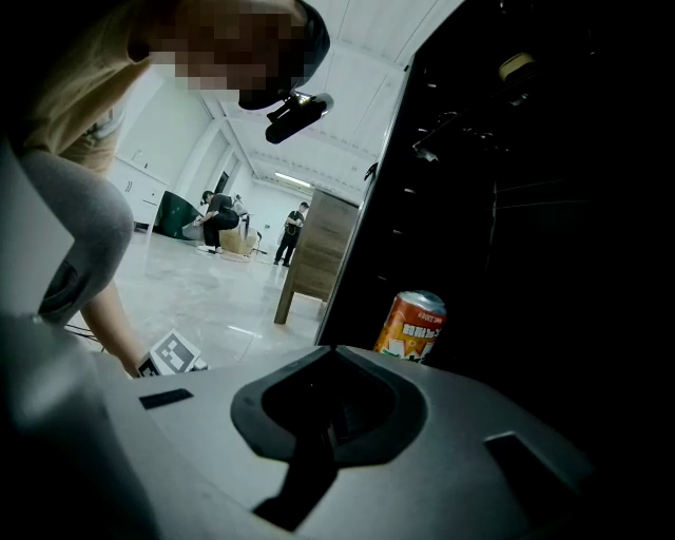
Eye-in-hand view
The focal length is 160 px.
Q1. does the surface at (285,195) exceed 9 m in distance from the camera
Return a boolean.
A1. false

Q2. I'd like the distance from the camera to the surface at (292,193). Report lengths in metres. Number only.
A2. 4.46

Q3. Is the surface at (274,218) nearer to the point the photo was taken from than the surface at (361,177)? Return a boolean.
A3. false

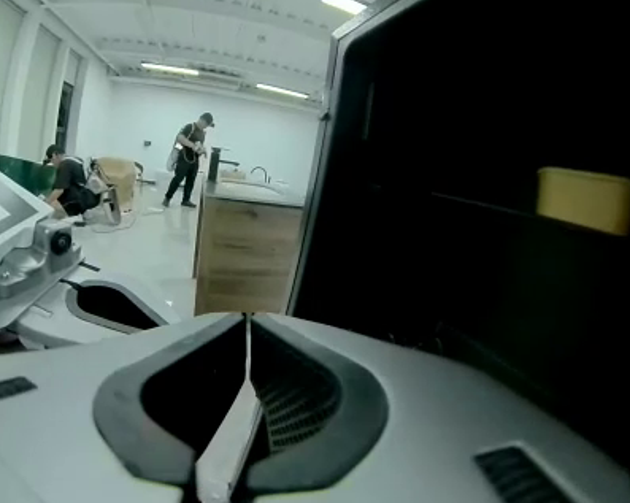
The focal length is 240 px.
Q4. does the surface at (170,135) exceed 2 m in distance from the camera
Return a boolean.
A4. true

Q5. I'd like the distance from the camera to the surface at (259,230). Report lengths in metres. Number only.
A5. 0.93

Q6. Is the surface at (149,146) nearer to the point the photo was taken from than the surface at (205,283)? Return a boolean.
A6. false

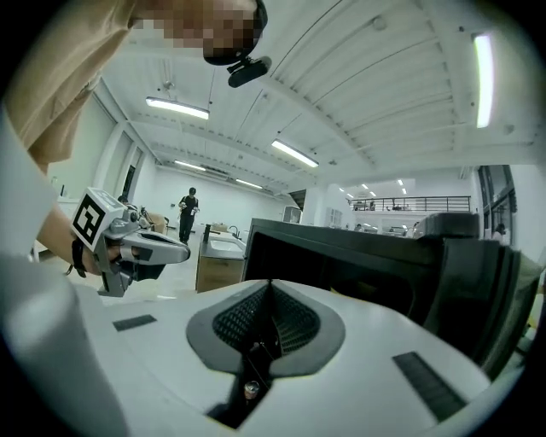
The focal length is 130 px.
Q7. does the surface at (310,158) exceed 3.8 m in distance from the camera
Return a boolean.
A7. false

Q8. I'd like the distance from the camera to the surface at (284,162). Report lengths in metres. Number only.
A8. 3.46

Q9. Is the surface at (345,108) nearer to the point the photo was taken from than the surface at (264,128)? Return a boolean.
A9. true

